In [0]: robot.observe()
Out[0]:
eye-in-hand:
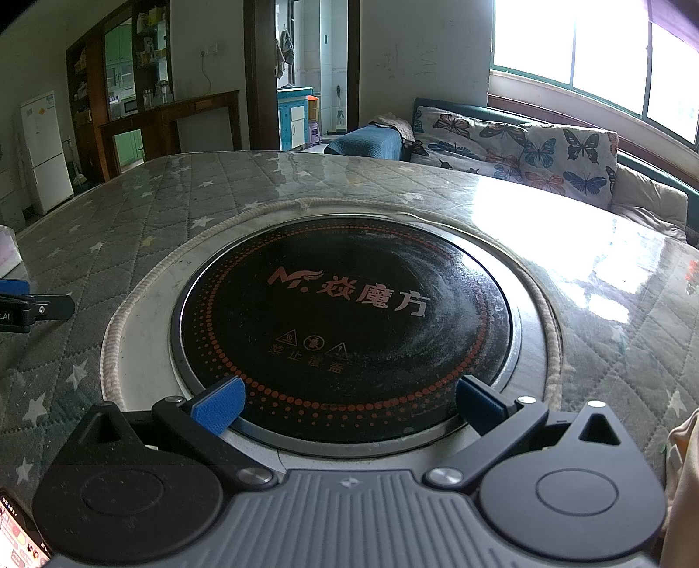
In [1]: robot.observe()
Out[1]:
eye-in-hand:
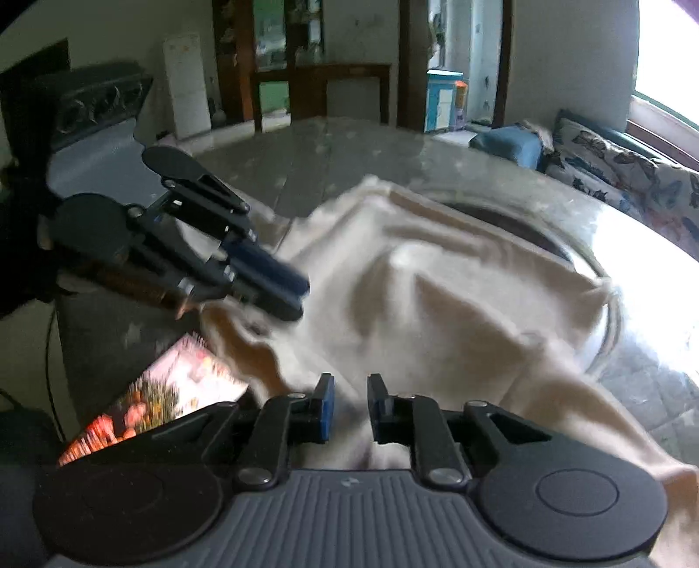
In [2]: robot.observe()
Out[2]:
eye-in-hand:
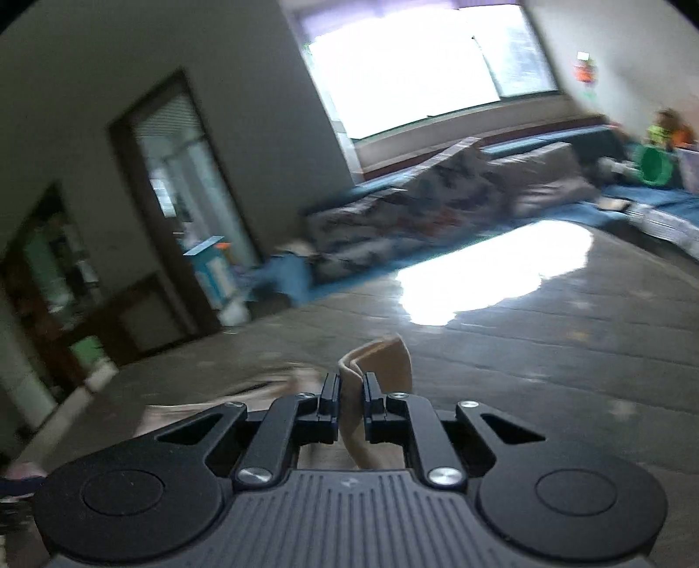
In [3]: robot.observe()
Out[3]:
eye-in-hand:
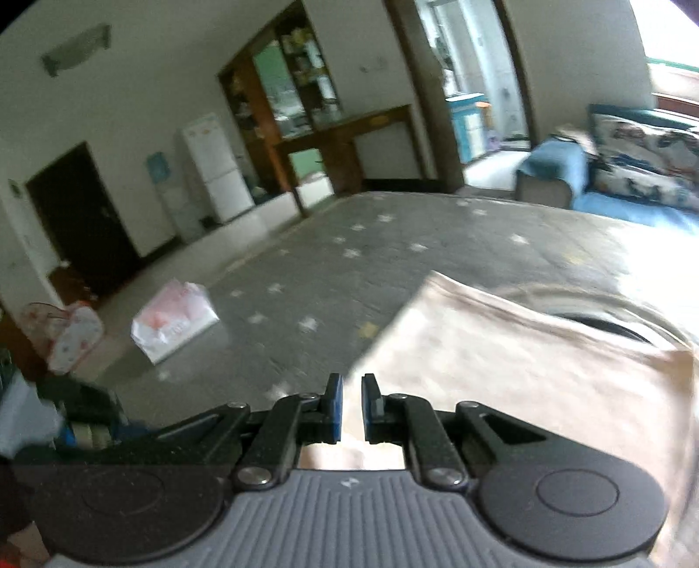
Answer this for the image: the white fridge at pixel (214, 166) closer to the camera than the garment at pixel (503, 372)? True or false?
False
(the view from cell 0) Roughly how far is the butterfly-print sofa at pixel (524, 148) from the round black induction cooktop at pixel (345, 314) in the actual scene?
5.4 feet
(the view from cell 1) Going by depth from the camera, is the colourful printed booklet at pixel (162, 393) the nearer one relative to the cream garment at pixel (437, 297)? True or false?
True
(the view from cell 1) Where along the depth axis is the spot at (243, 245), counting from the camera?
0.6 feet
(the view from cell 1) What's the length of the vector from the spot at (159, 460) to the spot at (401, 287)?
0.6 feet
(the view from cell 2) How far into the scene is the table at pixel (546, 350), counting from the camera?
0.9 feet
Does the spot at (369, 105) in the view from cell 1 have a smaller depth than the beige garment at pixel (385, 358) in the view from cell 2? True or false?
False
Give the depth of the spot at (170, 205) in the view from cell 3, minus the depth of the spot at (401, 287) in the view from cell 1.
11.5 feet
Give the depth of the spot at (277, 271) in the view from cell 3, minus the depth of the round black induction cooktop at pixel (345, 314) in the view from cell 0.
1.0 feet
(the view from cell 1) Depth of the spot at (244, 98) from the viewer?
11.5 feet
